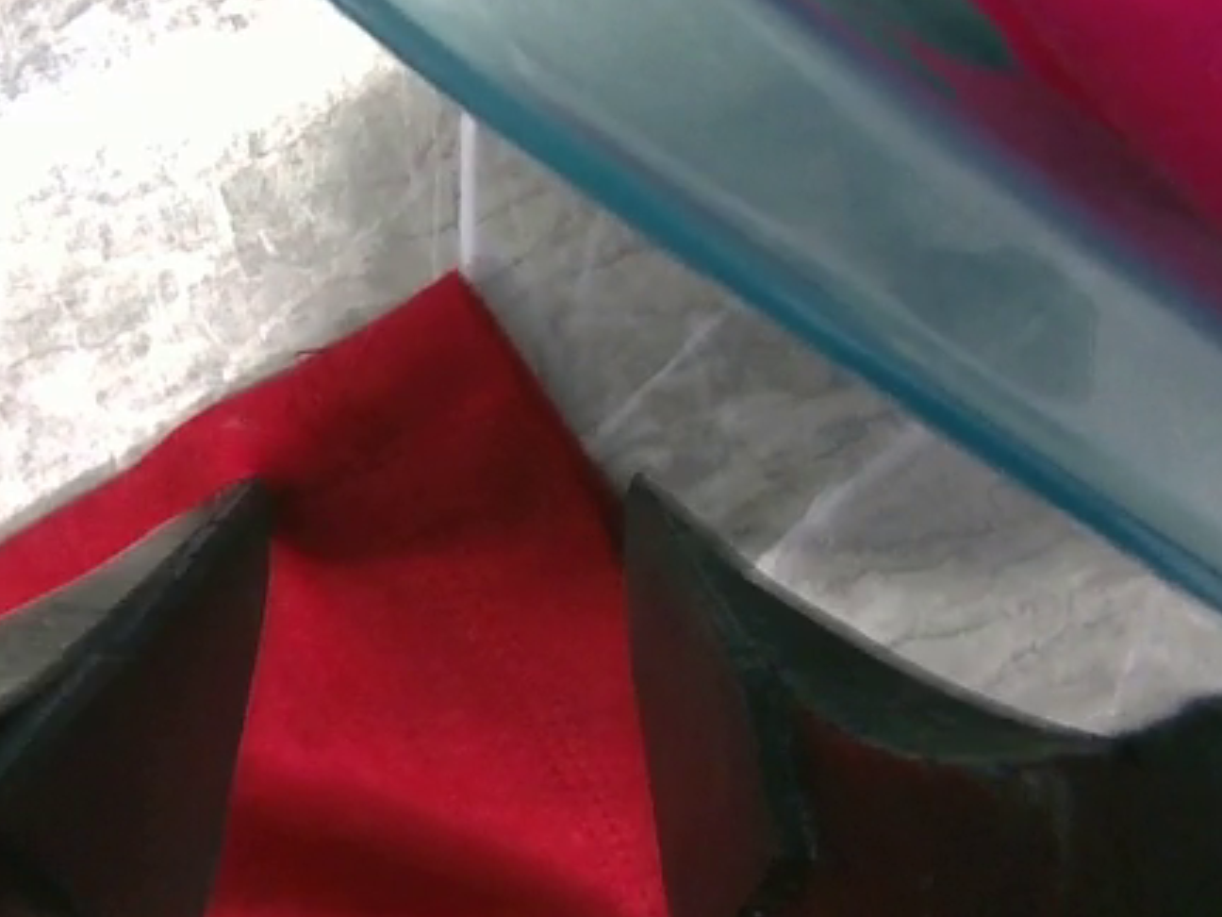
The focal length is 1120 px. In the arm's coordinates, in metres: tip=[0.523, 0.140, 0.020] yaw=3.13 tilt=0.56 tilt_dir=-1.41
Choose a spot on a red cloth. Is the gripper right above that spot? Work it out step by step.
Red cloth: pixel (437, 887)
Spot straight below the gripper: (442, 505)
Error right in the picture ~ -0.001 m
Error up in the picture ~ -0.064 m
Picture right, in the arm's axes = (cos(yaw), sin(yaw)) = (cos(3.13), sin(3.13)) = (-1.000, 0.012)
Picture up, in the arm's axes = (-sin(yaw), cos(yaw)) = (-0.012, -1.000)
Move = error right * picture right + error up * picture up = -0.001 * (-1.000, 0.012) + (-0.064) * (-0.012, -1.000) = (0.002, 0.064) m
New position = tip + move = (0.523, 0.140) + (0.002, 0.064) = (0.525, 0.204) m
Length of the move = sqrt(0.002**2 + 0.064**2) = 0.064 m
Lined up (within 0.02 m)? 0.064 >= 0.02, so no
